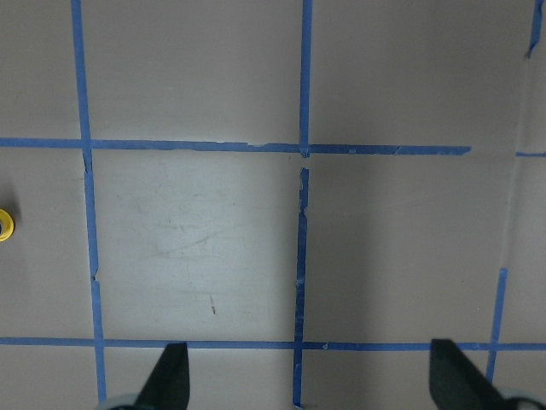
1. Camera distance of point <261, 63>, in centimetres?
Around 41.4cm.
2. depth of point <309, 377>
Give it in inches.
Around 19.3in.
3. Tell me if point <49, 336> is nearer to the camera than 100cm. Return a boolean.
True
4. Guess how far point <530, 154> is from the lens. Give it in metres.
Somewhere near 0.437m.
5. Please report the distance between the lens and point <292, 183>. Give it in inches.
Approximately 17.3in.
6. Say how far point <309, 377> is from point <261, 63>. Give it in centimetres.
My estimate is 37.0cm.
